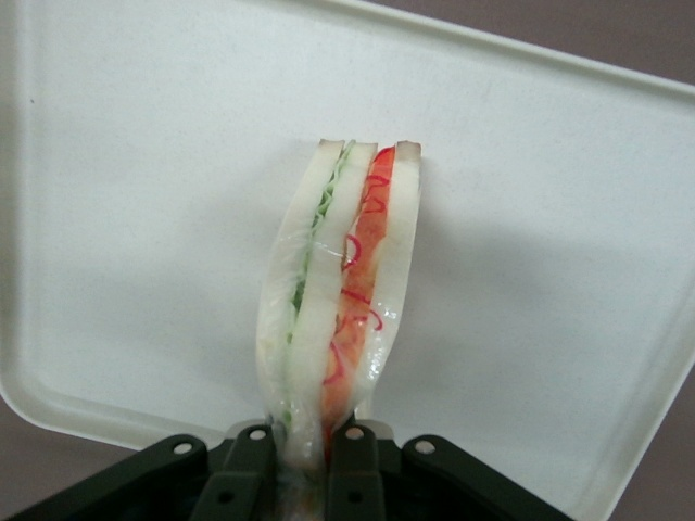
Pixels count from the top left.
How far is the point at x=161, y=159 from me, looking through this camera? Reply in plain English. The distance from the camera to the point at x=161, y=159 is 0.218 meters.
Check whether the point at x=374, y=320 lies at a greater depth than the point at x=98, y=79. Nope
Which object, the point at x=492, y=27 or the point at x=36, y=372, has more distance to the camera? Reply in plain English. Of the point at x=492, y=27 and the point at x=36, y=372, the camera is farther from the point at x=36, y=372.
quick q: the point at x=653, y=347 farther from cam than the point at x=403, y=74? Yep
